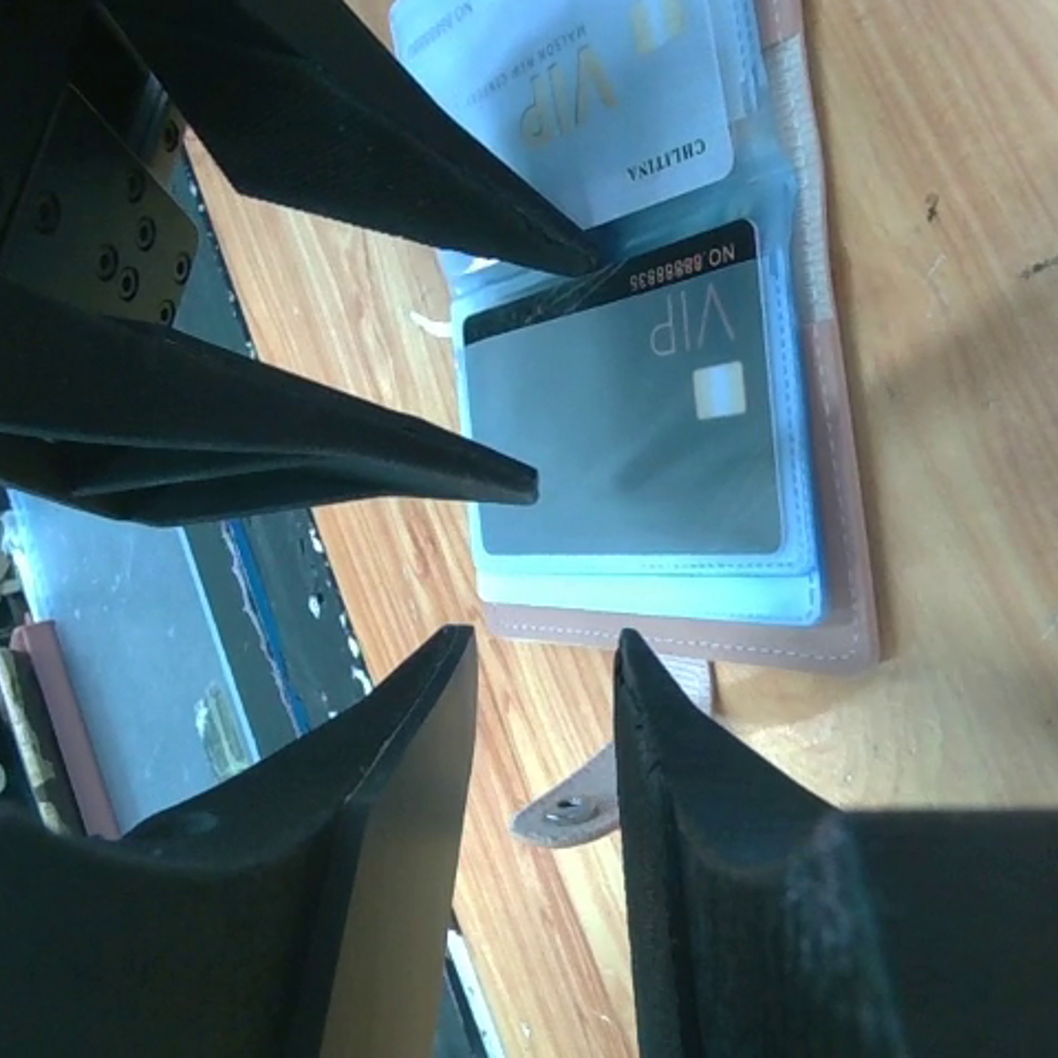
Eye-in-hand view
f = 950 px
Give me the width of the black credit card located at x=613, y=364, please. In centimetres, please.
5.3 centimeters
